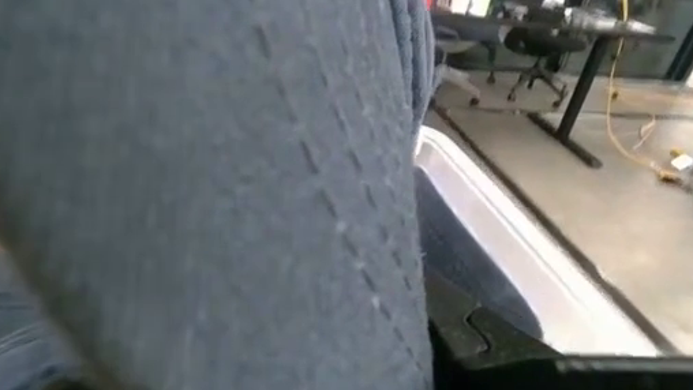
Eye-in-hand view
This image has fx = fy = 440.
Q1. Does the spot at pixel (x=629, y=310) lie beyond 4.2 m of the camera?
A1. No.

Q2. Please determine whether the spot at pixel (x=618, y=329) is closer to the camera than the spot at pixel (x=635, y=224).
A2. Yes.

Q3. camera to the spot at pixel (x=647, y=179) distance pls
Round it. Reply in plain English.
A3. From the viewpoint of this photo, the spot at pixel (x=647, y=179) is 2.7 m away.

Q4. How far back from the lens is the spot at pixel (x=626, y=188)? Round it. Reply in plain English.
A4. The spot at pixel (x=626, y=188) lies at roughly 2.5 m from the camera.

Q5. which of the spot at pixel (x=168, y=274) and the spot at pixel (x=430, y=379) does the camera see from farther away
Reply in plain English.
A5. Of the spot at pixel (x=168, y=274) and the spot at pixel (x=430, y=379), the more distant from the viewpoint is the spot at pixel (x=430, y=379).

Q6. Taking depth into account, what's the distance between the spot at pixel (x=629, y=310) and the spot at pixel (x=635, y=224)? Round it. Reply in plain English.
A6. The vector from the spot at pixel (x=629, y=310) to the spot at pixel (x=635, y=224) has a length of 0.7 m.

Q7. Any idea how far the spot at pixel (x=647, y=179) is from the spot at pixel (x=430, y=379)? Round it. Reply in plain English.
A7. The direct distance between the spot at pixel (x=647, y=179) and the spot at pixel (x=430, y=379) works out to 3.2 m.

